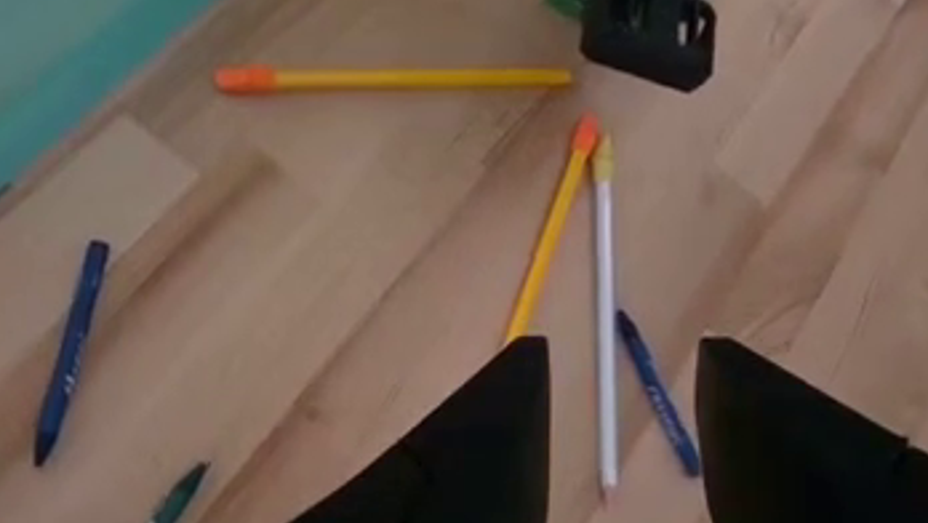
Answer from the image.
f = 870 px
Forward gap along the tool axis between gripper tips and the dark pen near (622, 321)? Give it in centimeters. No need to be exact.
Close to 29 cm.
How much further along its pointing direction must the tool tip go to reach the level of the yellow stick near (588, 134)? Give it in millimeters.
Looks like 336 mm.
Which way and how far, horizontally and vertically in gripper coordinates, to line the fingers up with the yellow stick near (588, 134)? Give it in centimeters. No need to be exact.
Shift 1 cm right and 5 cm down.
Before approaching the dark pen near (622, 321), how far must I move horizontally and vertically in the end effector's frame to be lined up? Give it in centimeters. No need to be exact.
It's 2 cm right and 13 cm down in the gripper's frame.
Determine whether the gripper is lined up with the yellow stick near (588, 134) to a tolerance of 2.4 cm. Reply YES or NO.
NO
